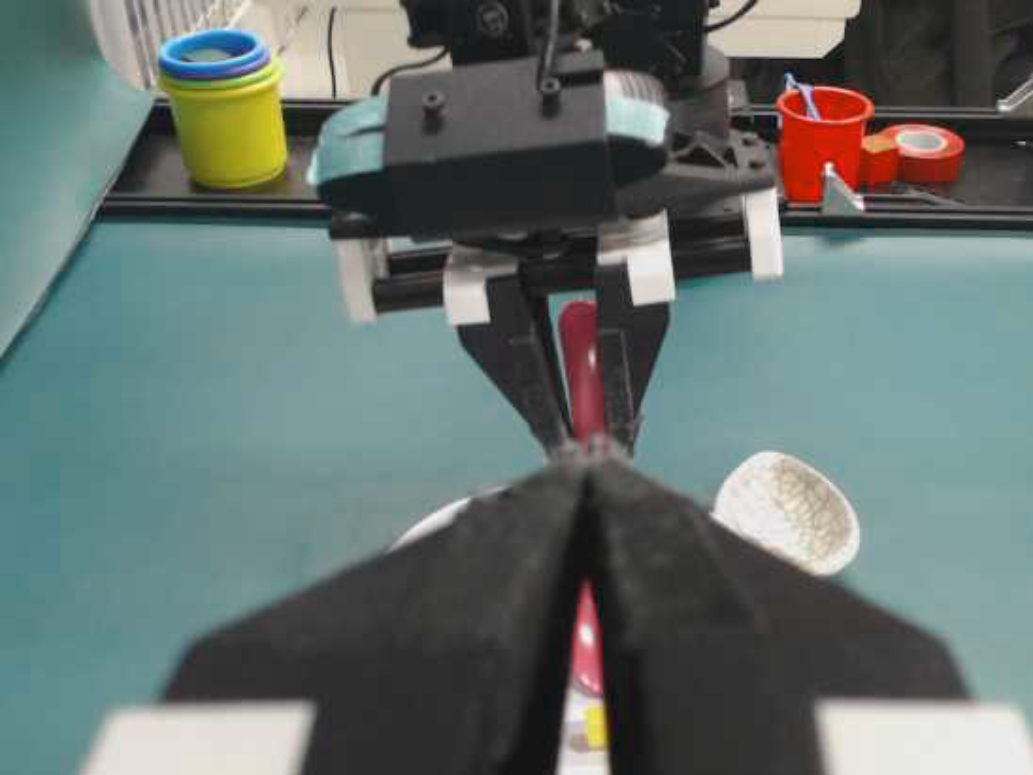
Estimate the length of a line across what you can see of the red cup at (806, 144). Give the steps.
Real size ~ 5.6 cm
Edges: (777, 139), (860, 155)
Size in the image = sqrt((860 - 777)**2 + (155 - 139)**2) = 85 px
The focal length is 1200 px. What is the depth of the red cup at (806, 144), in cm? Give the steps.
Distance = focal length * real size / size in the image = 1200 * 5.6 / 85 = 79.1 cm
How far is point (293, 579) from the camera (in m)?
0.508
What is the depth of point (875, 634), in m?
0.069
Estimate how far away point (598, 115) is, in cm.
28.7
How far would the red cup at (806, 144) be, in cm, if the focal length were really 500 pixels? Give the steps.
Distance = focal length * real size / size in the image = 500 * 5.6 / 85 = 32.9 cm
